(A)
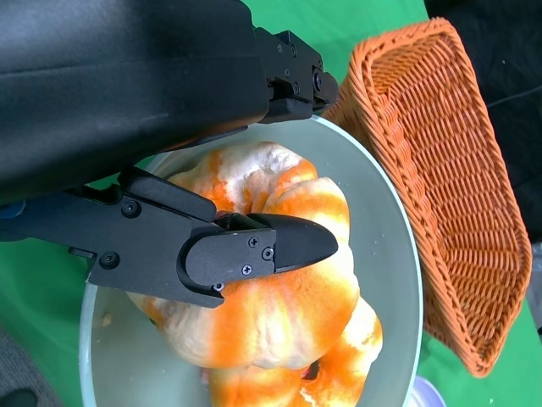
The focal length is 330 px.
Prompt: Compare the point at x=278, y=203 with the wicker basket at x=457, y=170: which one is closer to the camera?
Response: the point at x=278, y=203

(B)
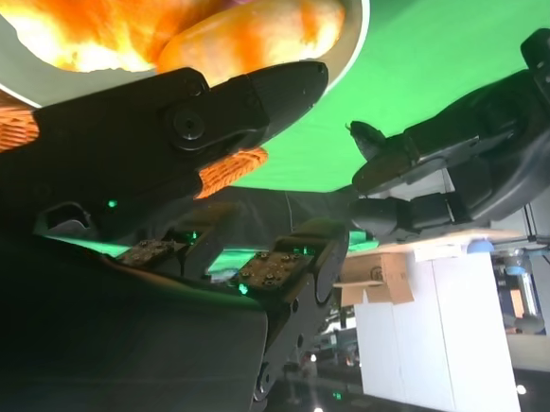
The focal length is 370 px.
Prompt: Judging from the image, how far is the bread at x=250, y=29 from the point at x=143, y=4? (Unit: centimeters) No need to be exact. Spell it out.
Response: five centimetres

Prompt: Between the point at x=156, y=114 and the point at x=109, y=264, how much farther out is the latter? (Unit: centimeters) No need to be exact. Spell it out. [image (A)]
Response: two centimetres

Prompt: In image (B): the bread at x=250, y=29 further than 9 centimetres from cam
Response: yep

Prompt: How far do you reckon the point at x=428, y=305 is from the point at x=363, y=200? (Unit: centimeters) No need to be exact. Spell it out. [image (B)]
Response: two hundred sixty centimetres

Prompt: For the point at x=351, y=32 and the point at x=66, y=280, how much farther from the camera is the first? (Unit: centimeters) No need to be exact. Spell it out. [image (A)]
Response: seventeen centimetres

